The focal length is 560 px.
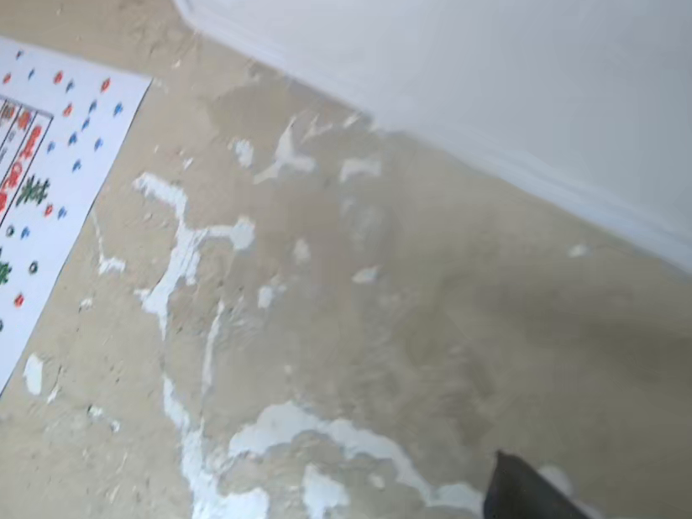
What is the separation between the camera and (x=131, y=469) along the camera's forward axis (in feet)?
0.73

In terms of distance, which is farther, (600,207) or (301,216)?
(301,216)

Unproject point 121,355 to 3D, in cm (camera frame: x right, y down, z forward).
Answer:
(-9.7, 3.9, 23.6)

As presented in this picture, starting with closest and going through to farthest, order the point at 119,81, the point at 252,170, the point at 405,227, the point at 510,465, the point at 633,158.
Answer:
the point at 510,465
the point at 633,158
the point at 405,227
the point at 252,170
the point at 119,81

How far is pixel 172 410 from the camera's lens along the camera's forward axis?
22.4 centimetres

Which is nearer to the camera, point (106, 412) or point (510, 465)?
point (510, 465)

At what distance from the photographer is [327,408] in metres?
0.21

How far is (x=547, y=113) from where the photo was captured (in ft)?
0.58

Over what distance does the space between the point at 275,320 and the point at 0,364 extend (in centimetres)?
14.5

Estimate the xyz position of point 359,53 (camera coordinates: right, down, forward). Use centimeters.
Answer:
(0.4, -7.0, 20.5)

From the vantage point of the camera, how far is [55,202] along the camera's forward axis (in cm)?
26.6

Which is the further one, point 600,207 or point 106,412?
point 106,412

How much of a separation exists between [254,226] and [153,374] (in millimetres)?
71

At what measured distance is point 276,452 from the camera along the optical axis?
0.21 metres

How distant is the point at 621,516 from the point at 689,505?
1.6cm

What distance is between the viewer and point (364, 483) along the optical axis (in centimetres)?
20.2

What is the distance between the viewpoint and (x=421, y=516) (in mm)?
196

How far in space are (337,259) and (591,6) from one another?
0.371 feet

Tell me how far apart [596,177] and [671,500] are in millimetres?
81

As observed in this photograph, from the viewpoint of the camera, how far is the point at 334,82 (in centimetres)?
22.9

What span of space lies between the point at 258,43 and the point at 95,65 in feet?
0.35

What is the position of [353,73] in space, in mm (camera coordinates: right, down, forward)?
(2, -66, 217)

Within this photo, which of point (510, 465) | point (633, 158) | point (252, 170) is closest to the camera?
point (510, 465)
